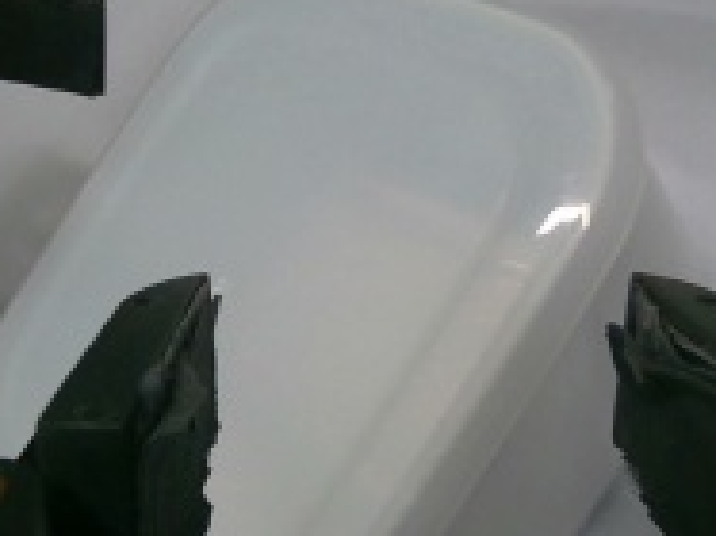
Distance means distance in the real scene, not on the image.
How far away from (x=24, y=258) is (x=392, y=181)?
219 mm

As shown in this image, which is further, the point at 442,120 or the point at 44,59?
the point at 44,59

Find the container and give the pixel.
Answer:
(338, 331)

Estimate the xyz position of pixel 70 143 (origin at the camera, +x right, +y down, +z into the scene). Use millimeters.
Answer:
(-111, -48, 322)

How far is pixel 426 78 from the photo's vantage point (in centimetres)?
13.5

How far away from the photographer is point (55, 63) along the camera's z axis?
207mm

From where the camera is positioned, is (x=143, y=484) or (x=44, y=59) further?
(x=44, y=59)

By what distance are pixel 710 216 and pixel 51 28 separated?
15.7 cm

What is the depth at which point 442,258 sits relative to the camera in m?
0.12

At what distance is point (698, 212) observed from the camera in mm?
167

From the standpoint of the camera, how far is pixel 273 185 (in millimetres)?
147

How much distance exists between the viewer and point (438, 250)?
0.402ft

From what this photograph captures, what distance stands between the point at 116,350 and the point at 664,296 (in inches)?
2.27

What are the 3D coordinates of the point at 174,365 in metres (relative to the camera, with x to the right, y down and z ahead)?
(-0.019, 0.010, 0.084)

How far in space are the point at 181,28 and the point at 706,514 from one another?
271 millimetres

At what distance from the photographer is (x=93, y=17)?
201mm

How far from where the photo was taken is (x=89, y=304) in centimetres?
16.5

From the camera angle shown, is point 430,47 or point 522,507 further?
point 522,507
